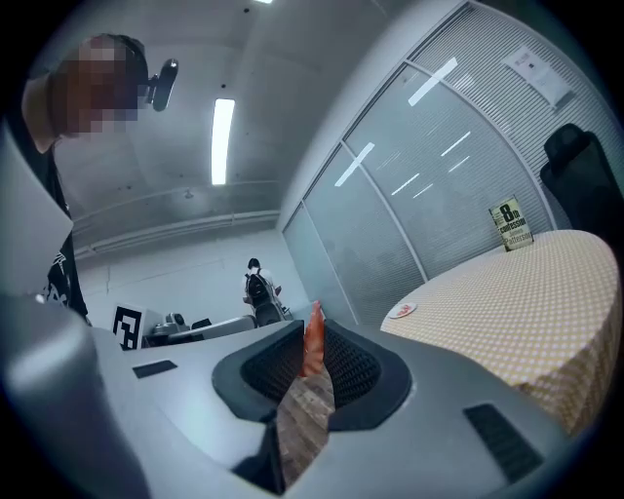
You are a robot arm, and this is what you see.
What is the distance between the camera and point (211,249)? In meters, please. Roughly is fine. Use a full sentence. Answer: From where the picture was taken, point (211,249) is about 2.54 meters away.
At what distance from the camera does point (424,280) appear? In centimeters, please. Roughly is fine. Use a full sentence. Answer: The camera is separated from point (424,280) by 109 centimeters.
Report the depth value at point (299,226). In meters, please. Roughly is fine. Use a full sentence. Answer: The z-distance from the camera to point (299,226) is 2.52 meters.
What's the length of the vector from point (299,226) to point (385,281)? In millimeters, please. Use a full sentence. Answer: Point (299,226) and point (385,281) sit about 1634 millimeters from each other.
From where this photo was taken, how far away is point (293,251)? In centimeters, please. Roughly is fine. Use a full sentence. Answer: Looking through the camera, point (293,251) is about 288 centimeters away.
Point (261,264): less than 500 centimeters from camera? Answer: yes
